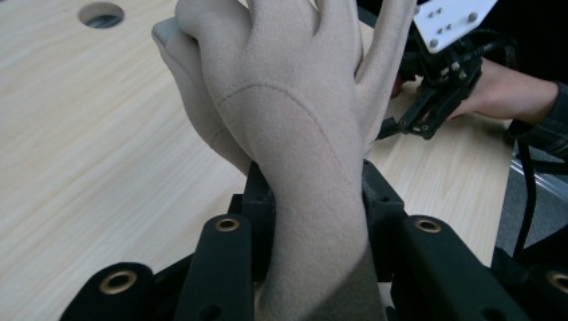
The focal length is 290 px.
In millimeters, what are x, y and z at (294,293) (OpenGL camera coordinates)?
(2, -33, -72)

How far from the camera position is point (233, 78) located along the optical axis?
91mm

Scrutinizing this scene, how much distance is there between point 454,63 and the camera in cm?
25.8

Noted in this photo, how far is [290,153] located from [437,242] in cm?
4.3

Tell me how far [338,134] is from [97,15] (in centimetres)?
40.0

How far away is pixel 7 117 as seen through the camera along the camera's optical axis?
26.4 cm

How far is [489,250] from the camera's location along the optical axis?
0.985ft

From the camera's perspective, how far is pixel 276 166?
3.30 inches

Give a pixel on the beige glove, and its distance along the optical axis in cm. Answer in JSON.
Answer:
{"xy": [302, 127], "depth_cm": 8.4}

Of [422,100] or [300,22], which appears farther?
[422,100]

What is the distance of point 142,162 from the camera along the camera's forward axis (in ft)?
0.89

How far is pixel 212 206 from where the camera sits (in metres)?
0.26

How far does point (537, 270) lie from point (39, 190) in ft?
1.03

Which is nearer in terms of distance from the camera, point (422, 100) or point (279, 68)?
point (279, 68)

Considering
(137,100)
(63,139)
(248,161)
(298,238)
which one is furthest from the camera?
(137,100)

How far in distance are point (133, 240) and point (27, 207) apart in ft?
0.29

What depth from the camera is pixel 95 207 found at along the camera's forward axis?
24.3 centimetres

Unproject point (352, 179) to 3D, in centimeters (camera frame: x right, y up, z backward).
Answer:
(2.0, -0.5, -8.3)
